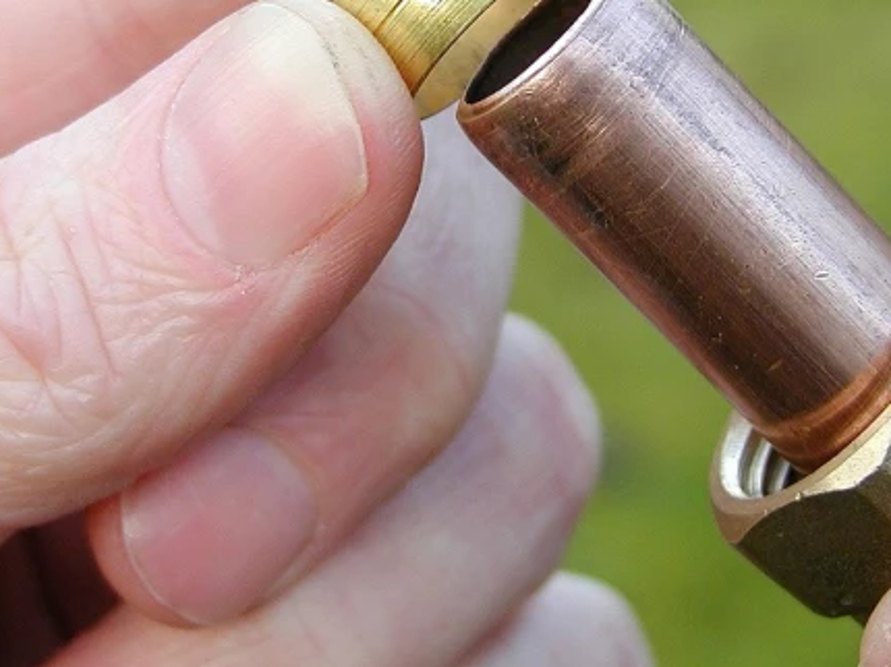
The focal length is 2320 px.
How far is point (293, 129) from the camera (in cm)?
16.1
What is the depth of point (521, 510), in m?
0.218
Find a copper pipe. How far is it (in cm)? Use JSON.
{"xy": [705, 210], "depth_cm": 15.8}
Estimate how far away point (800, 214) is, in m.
0.161
